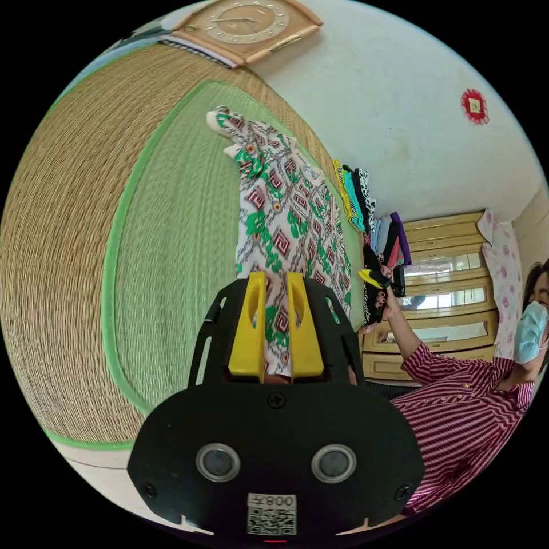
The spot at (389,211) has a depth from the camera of 53.8 inches.
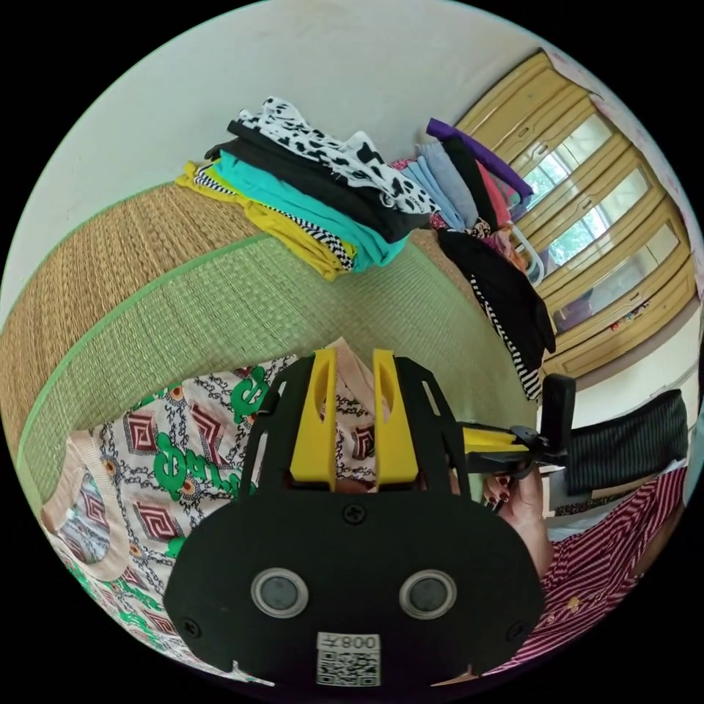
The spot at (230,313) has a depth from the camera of 8.3 inches.
